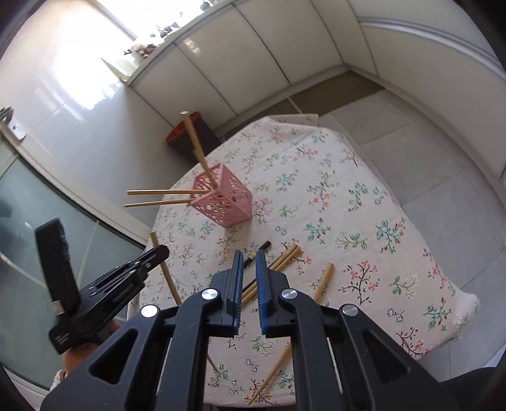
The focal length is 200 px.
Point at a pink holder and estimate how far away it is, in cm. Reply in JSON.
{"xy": [227, 204], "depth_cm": 33.9}
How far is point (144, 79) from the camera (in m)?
0.889
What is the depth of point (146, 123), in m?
0.966
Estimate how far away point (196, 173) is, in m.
0.598
